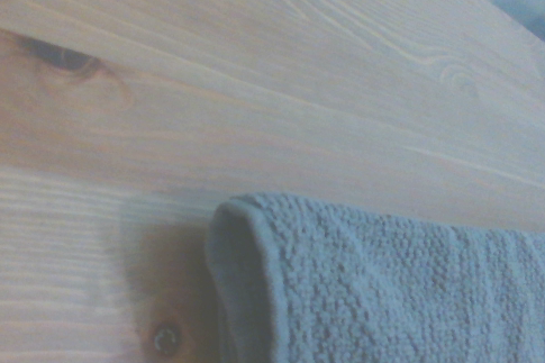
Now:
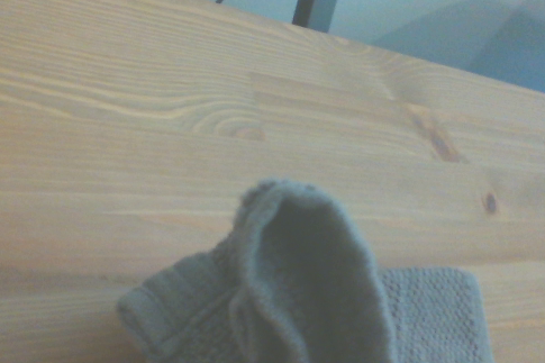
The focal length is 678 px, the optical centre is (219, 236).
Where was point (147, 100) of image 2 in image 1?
[411, 44]
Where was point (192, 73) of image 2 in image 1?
[432, 25]
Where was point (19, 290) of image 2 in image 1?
[364, 208]
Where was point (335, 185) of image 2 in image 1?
[521, 151]
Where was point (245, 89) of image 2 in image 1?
[462, 48]
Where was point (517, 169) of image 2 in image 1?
out of view
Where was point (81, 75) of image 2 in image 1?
[373, 11]
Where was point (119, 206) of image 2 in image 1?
[408, 141]
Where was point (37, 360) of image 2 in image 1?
hidden
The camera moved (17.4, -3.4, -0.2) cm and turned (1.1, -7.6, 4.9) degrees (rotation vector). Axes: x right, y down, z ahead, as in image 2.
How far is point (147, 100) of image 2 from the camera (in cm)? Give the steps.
In image 1: (411, 44)
Lens distortion: small
Corrected for the turn = (411, 44) rotated by (-1.1, 7.6, -4.9) degrees = (493, 29)
Parallax in x = 493 - 147 = 346 px
Pixels from centre = 493 - 219 = 274 px
Depth = (focal length * move right - pixels from centre * move ahead) / parallax = (678 * 17.4 - 274 * (-0.2)) / 346 = (11797.2 - (-54.8)) / 346 = 11852 / 346 = 34.3 cm
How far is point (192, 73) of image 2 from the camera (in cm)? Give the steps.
In image 1: (432, 25)
Lens distortion: small
Corrected for the turn = (432, 25) rotated by (-1.1, 7.6, -4.9) degrees = (514, 7)
Parallax in x = 514 - 192 = 322 px
Pixels from centre = 514 - 219 = 295 px
Depth = (focal length * move right - pixels from centre * move ahead) / parallax = (678 * 17.4 - 295 * (-0.2)) / 322 = (11797.2 - (-59)) / 322 = 11856.2 / 322 = 36.8 cm
